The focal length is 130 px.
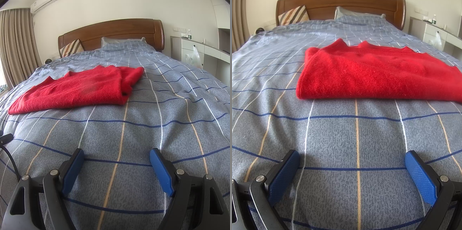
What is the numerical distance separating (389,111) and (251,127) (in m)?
0.147

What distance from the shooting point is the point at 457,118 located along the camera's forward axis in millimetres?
112

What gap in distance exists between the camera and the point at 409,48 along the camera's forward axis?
12.07 inches

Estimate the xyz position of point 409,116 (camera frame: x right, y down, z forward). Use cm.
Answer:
(6.6, 0.1, 12.0)

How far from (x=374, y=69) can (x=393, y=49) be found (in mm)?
239

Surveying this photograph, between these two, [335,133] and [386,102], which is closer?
[335,133]

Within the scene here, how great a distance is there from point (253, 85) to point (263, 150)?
0.148m

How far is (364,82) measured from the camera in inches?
5.31

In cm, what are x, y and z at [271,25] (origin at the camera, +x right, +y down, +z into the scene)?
(-114.9, -133.8, 127.2)

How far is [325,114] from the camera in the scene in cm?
12.0

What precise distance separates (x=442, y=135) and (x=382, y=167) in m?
0.075

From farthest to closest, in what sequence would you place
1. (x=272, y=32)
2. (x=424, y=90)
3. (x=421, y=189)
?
(x=272, y=32) → (x=424, y=90) → (x=421, y=189)

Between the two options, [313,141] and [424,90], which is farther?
[424,90]

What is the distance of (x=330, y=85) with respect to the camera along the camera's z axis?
13.3 centimetres

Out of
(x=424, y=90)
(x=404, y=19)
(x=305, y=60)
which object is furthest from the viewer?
(x=404, y=19)

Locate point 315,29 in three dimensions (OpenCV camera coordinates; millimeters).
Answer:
(-263, -696, 816)

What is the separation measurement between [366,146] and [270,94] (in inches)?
5.57

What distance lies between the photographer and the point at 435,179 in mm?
54

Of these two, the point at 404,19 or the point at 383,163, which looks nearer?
the point at 383,163

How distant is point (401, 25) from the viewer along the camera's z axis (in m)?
1.296

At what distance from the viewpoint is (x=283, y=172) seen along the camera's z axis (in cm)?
6.9

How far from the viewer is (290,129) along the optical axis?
10.5 centimetres

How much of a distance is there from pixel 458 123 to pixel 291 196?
0.606 feet
